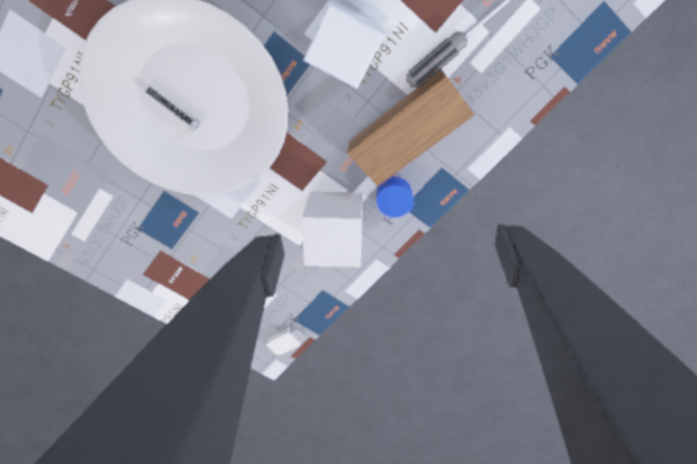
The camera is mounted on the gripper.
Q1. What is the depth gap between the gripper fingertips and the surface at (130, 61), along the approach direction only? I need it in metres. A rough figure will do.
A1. 0.20 metres.

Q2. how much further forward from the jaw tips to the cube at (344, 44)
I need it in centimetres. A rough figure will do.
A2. 17 centimetres.

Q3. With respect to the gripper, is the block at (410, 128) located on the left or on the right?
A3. Right.

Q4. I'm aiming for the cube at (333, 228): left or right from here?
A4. Left.

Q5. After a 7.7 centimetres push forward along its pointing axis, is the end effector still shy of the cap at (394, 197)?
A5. Yes.

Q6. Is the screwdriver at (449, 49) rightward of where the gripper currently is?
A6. Yes.

